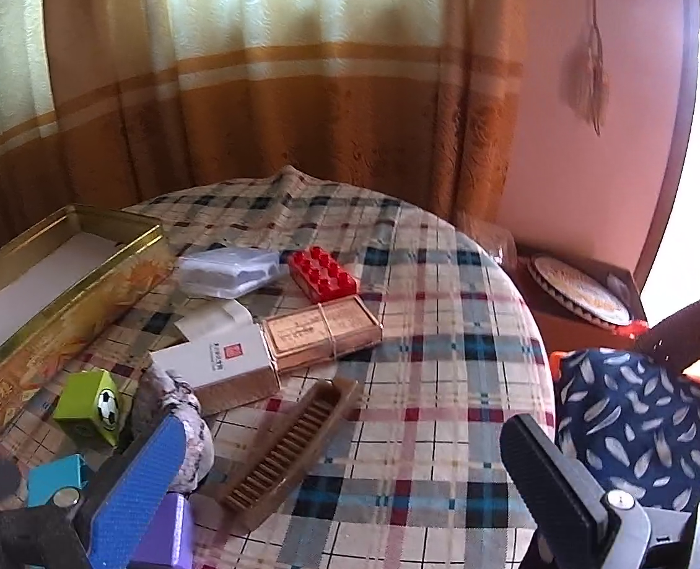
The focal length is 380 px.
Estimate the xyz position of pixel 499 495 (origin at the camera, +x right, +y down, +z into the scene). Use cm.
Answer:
(7.2, 9.9, 15.1)

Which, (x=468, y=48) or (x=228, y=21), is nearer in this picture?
(x=468, y=48)

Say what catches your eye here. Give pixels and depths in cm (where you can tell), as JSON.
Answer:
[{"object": "clear case", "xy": [229, 269]}, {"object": "round woven plate", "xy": [579, 293], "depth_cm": 64.8}, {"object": "blue leaf-print cushion", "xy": [679, 439]}, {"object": "brown comb", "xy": [295, 449], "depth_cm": 17.7}, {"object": "red brick", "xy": [323, 273], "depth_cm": 29.8}, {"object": "copper box", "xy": [318, 336], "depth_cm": 23.6}]

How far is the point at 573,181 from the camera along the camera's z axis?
727 millimetres

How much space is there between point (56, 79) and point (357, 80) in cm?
63.8

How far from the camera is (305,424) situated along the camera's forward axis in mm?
189

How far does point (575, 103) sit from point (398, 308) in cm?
68.8

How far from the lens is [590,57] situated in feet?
1.82

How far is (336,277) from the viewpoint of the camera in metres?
0.29

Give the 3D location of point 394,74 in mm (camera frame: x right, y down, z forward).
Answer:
(81, -381, 611)

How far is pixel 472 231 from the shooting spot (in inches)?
25.86

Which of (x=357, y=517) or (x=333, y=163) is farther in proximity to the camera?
(x=333, y=163)

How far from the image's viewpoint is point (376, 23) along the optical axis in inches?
22.89

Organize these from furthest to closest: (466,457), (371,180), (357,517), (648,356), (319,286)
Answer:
(371,180) → (648,356) → (319,286) → (466,457) → (357,517)

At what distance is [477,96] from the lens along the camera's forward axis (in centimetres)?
54.2

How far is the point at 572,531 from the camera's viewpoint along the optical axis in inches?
2.28

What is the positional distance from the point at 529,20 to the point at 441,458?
2.583 ft

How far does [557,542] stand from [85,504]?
105 millimetres
